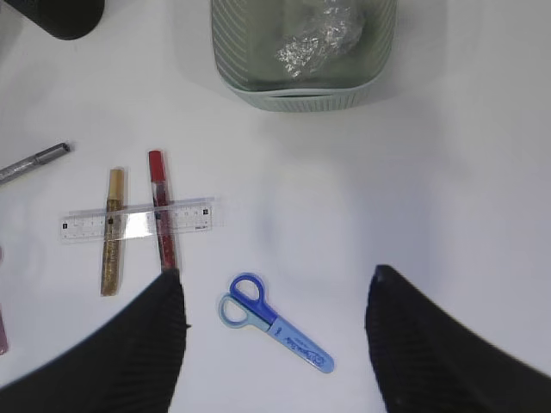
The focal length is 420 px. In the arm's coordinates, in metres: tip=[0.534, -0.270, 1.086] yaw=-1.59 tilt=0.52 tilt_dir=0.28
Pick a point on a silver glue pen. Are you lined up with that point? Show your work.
Silver glue pen: at (29, 163)
Where the gripper would land: (318, 236)
Error right in the picture ≈ -0.311 m
Error up in the picture ≈ 0.081 m
Picture right, in the arm's axes = (cos(yaw), sin(yaw)) = (cos(-1.59), sin(-1.59)) = (-0.019, -1.000)
Picture up, in the arm's axes = (-sin(yaw), cos(yaw)) = (1.000, -0.019)
Move = error right × picture right + error up × picture up = -0.311 × (-0.019, -1.000) + 0.081 × (1.000, -0.019) = (0.087, 0.309) m
New position = tip + move = (0.534, -0.270) + (0.087, 0.309) = (0.621, 0.039) m
Distance to move = √(0.087² + 0.309²) = 0.321 m
Lined up (within 0.02 m)? 0.321 ≥ 0.02, so no
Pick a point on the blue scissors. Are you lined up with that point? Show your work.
Blue scissors: at (261, 316)
Where the gripper would land: (318, 236)
Error right in the picture ≈ -0.055 m
Error up in the picture ≈ -0.075 m
Picture right, in the arm's axes = (cos(yaw), sin(yaw)) = (cos(-1.59), sin(-1.59)) = (-0.019, -1.000)
Picture up, in the arm's axes = (-sin(yaw), cos(yaw)) = (1.000, -0.019)
Move = error right × picture right + error up × picture up = -0.055 × (-0.019, -1.000) + (-0.075) × (1.000, -0.019) = (-0.074, 0.056) m
New position = tip + move = (0.534, -0.270) + (-0.074, 0.056) = (0.460, -0.214) m
Distance to move = √((-0.074)² + 0.056²) = 0.093 m
Lined up (within 0.02 m)? 0.093 ≥ 0.02, so no
